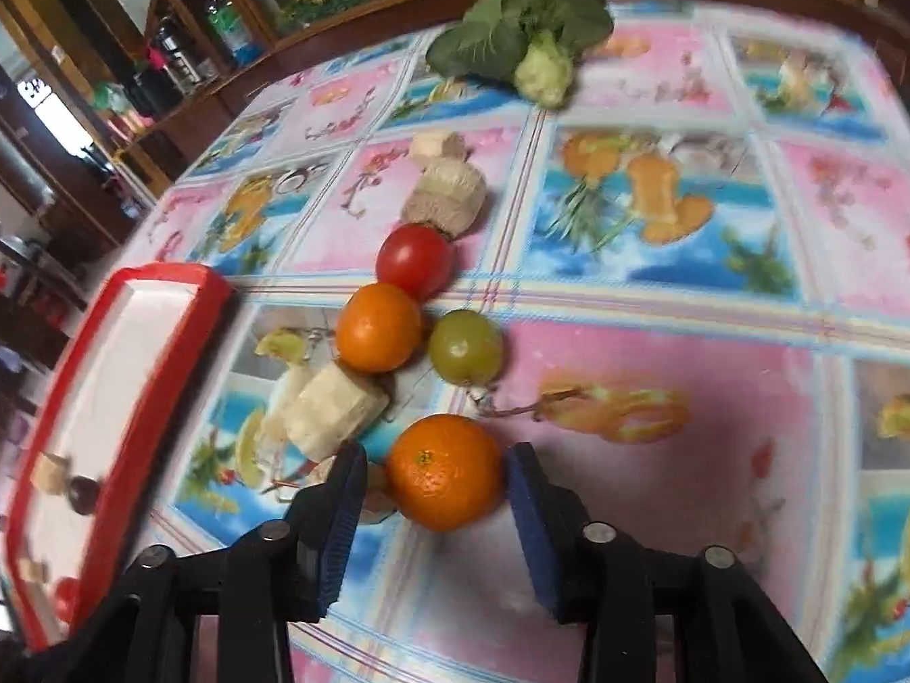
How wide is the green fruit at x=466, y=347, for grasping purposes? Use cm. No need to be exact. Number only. 3
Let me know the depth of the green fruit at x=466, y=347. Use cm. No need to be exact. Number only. 14
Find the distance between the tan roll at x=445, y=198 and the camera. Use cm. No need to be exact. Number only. 17
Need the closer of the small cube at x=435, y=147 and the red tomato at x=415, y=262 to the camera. red tomato
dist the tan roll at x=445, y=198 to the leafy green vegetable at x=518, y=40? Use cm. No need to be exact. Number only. 14
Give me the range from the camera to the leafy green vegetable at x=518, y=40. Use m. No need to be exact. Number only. 0.21
